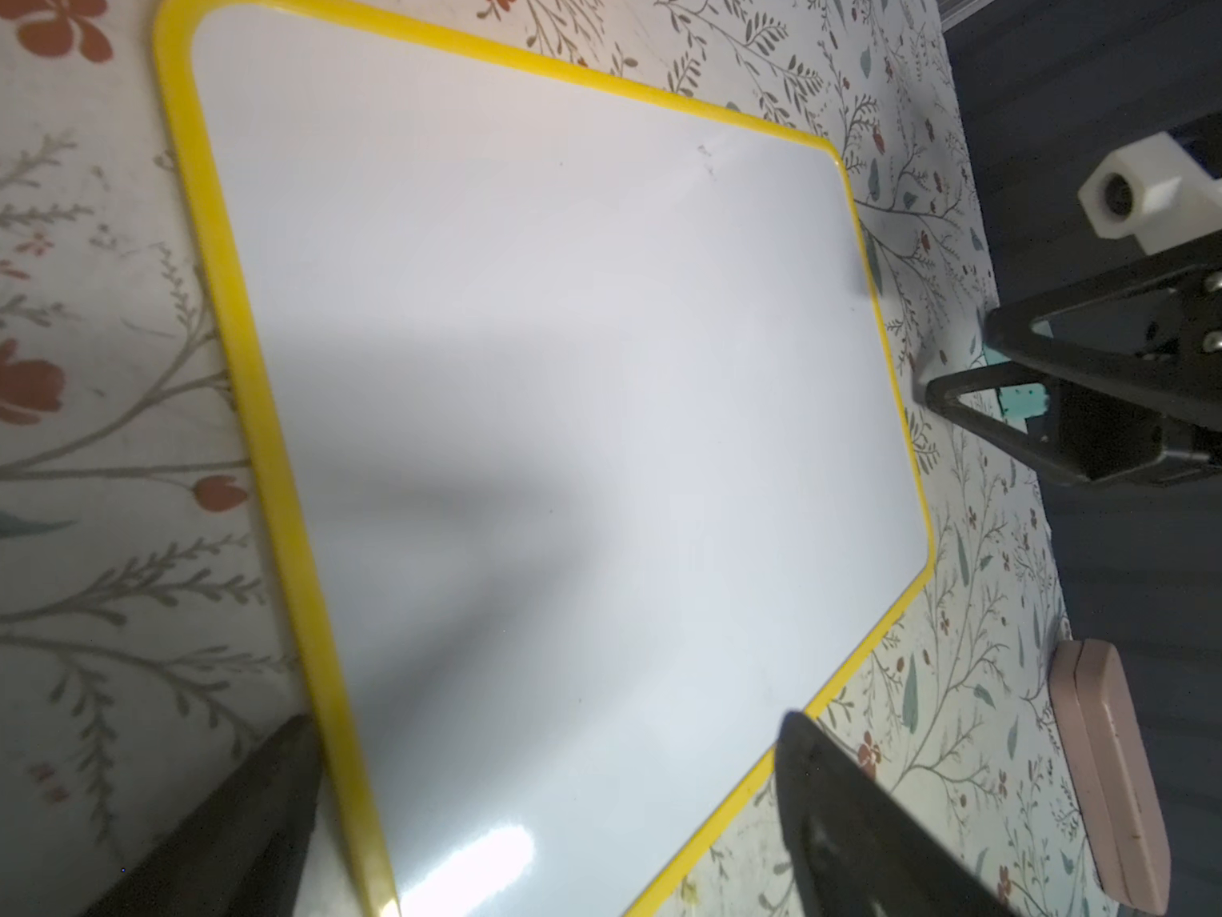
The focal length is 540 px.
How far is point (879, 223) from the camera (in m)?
0.308
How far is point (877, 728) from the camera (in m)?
0.226
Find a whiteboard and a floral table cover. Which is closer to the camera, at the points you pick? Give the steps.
Whiteboard: at (539, 271), depth ~ 14.3 cm
Floral table cover: at (33, 645), depth ~ 7.8 cm
Comparison: 7.8 < 14.3
Closer to the camera: floral table cover
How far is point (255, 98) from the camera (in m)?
0.108
